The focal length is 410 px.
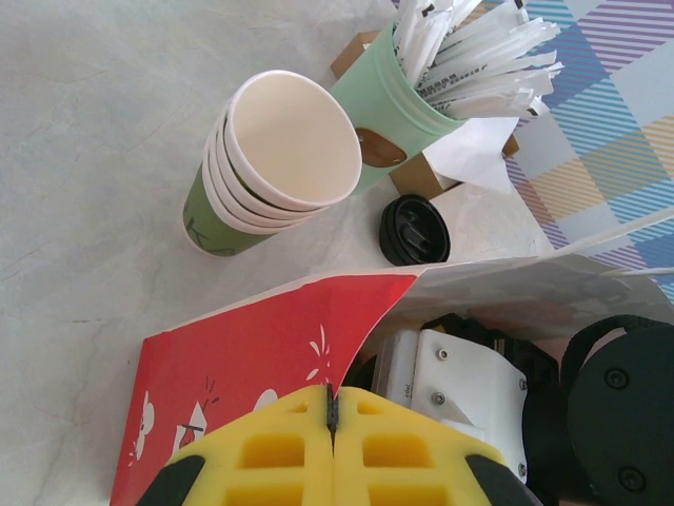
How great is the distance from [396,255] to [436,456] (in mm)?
390

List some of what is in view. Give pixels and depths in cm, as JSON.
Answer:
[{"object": "worktop", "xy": [95, 158], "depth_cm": 32.7}, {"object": "mint-green pot", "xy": [395, 105], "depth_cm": 33.5}, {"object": "spare black lid", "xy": [414, 230], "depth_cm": 47.5}]

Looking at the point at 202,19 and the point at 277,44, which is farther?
the point at 277,44

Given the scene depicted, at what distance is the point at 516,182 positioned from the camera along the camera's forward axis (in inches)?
29.12

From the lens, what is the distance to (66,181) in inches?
12.25

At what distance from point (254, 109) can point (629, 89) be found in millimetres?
578

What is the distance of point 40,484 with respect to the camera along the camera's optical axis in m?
0.255

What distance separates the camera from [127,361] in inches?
11.80

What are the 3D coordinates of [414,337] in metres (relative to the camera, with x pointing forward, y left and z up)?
(0.199, -0.040, -0.040)

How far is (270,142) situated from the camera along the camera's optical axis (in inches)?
11.46

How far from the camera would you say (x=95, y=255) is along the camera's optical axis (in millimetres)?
308

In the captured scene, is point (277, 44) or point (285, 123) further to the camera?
point (277, 44)

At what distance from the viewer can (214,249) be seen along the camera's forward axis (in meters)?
0.330

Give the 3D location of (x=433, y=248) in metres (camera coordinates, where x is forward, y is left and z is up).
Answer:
(0.477, -0.118, 0.007)

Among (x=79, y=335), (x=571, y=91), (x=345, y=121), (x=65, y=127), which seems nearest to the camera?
(x=345, y=121)

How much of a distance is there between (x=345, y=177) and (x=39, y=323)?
22.8 centimetres

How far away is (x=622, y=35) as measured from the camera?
1.786ft

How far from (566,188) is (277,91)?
614mm
